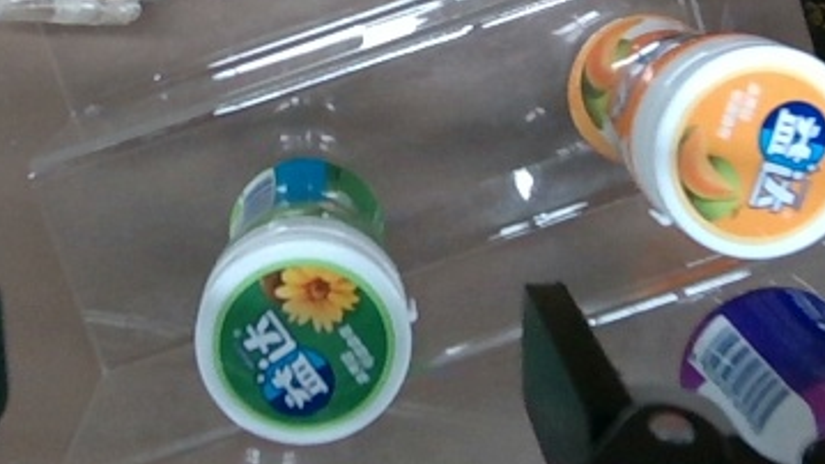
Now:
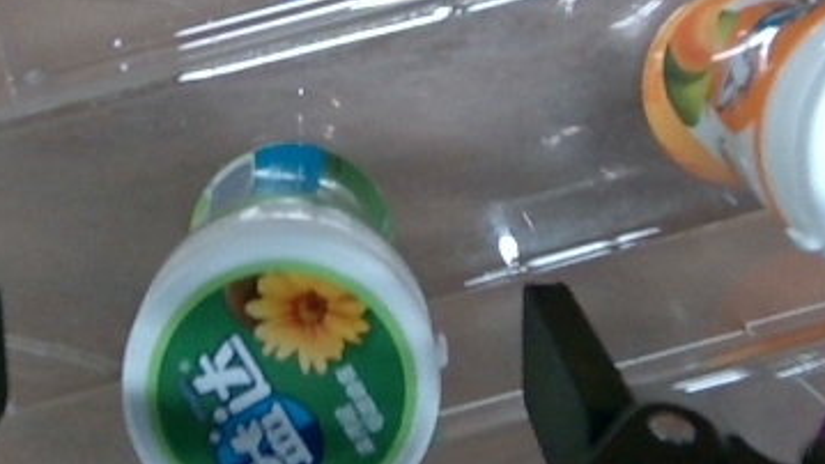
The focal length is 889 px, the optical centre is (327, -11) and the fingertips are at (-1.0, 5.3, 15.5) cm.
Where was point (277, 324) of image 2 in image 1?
[297, 301]
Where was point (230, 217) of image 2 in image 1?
[260, 228]
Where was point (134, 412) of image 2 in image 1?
[205, 365]
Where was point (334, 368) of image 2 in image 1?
[337, 328]
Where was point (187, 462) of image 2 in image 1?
[243, 396]
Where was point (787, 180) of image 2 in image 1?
[646, 177]
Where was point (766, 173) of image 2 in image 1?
[636, 171]
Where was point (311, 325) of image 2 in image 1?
[320, 300]
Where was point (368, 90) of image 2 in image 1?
[361, 107]
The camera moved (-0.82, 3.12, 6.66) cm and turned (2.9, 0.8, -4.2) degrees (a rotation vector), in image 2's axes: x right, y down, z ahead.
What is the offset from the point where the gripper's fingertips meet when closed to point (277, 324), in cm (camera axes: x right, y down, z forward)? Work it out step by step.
Match in image 1: (297, 301)
Lens distortion: small
With the camera's turn undone = (297, 301) rotated by (-2.9, -0.8, 4.2) degrees = (259, 349)
Disparity in y = 349 − 324 = 25 px
Pixels from centre = 349 − (-11) = 360 px
Depth = (focal length × move down − pixels from centre × move ahead) / disparity = (889 × 3.12 − 360 × 6.66) / 25 = (2773.68 − 2397.6) / 25 = 376.08 / 25 = 15.0 cm
Right of the camera = (x − centre x) × depth / focal length = (277 − 327) × 15.0 / 889 = -0.8 cm
Down from the camera = (y − centre y) × depth / focal length = (324 − (-11)) × 15.0 / 889 = 5.7 cm
Offset = (right, down, depth) − fingertips = (-0.8, 5.7, 15.0) − (-1.0, 5.3, 15.5) = (0.2, 0.4, -0.5) cm
Between the fingers? yes
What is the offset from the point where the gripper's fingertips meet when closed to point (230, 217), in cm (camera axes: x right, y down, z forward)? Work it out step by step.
Match in image 1: (260, 228)
Lens distortion: small
With the camera's turn undone = (260, 228) rotated by (-2.9, -0.8, 4.2) degrees = (227, 271)
Disparity in y = 271 − 217 = 54 px
Pixels from centre = 271 − (-11) = 282 px
Depth = (focal length × move down − pixels from centre × move ahead) / disparity = (889 × 3.12 − 282 × 6.66) / 54 = (2773.68 − 1878.12) / 54 = 895.56 / 54 = 16.6 cm
Right of the camera = (x − centre x) × depth / focal length = (230 − 327) × 16.6 / 889 = -1.8 cm
Down from the camera = (y − centre y) × depth / focal length = (217 − (-11)) × 16.6 / 889 = 4.3 cm
Offset = (right, down, depth) − fingertips = (-1.8, 4.3, 16.6) − (-1.0, 5.3, 15.5) = (-0.8, -1.0, 1.1) cm
Between the fingers? maybe
